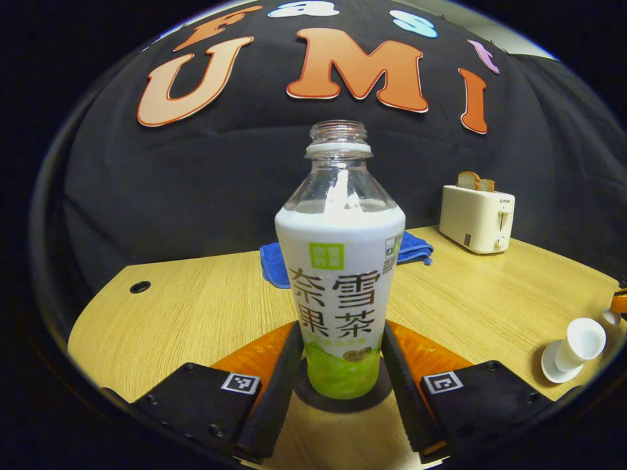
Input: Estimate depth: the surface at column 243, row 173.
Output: about 0.438 m
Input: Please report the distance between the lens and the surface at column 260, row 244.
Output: about 0.514 m
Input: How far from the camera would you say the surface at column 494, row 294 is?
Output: about 0.269 m
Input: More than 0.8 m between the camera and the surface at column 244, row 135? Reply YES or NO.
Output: NO
